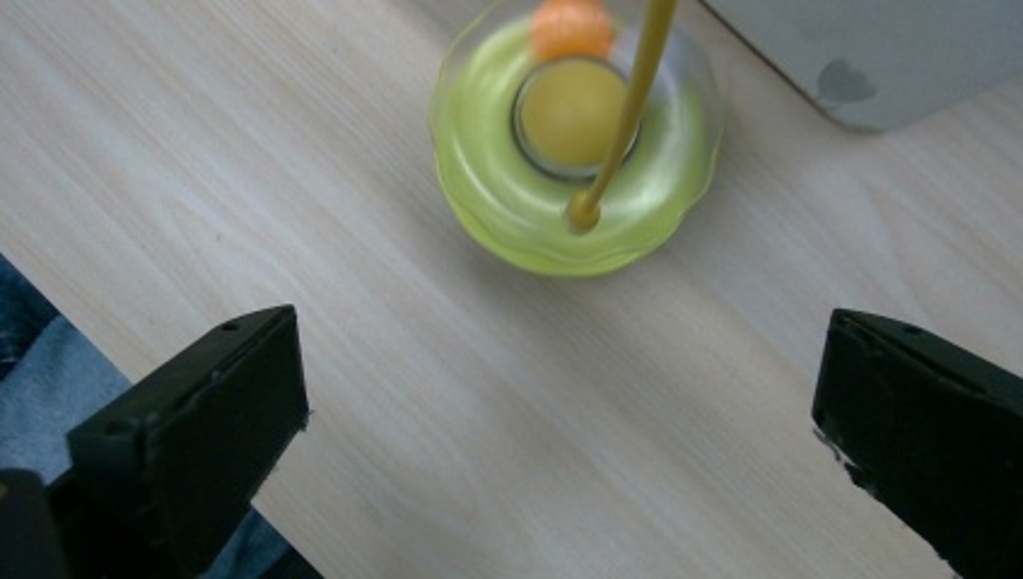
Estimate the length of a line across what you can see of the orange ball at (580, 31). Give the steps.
Actual span ≈ 2.4 cm
Edges: (532, 31), (614, 31)
Span in pixels = 614 - 532 = 82 px
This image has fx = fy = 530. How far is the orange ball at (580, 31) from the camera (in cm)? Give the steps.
Distance = focal length * actual span / span in pixels = 530 * 2.4 / 82 = 15.5 cm
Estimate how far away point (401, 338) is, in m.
0.208
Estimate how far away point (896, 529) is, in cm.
19.7
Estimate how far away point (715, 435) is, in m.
0.201
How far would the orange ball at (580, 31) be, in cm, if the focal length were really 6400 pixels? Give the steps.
Distance = focal length * actual span / span in pixels = 6400 * 2.4 / 82 = 187.3 cm
